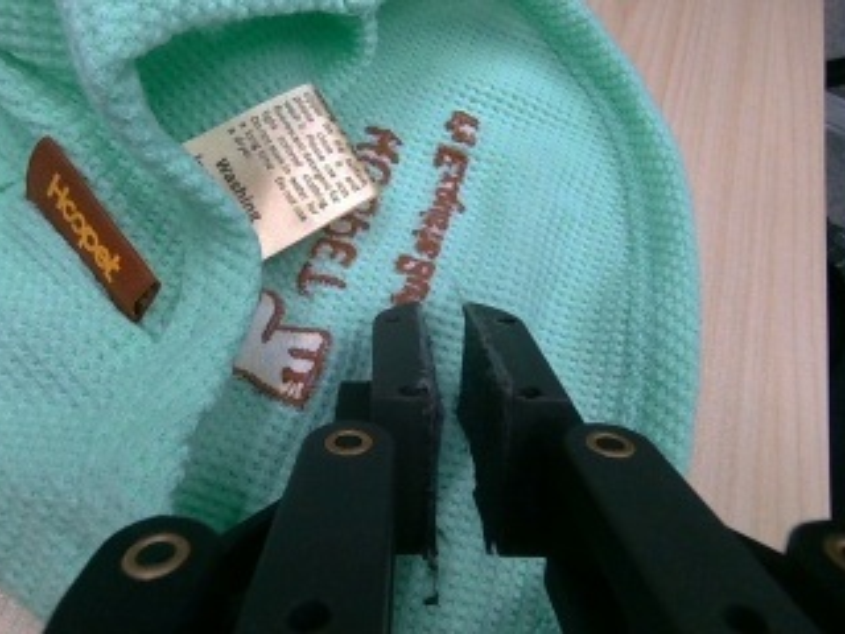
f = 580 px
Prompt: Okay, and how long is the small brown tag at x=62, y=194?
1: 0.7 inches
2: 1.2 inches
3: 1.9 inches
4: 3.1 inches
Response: 2

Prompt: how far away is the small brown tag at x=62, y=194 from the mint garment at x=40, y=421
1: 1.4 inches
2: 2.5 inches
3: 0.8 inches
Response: 1

